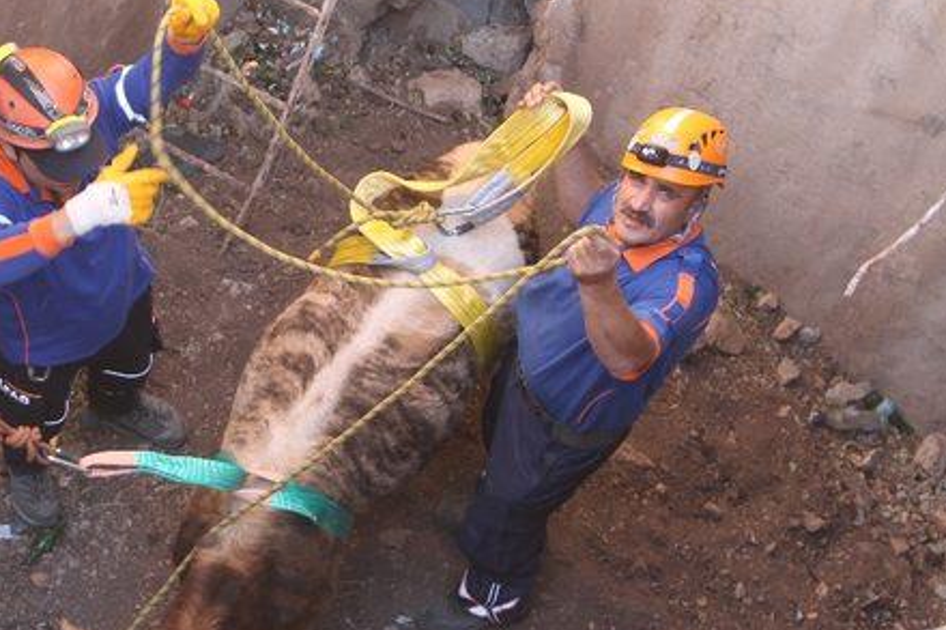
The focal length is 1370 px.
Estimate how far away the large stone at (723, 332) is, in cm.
654.7
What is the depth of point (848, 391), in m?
6.379
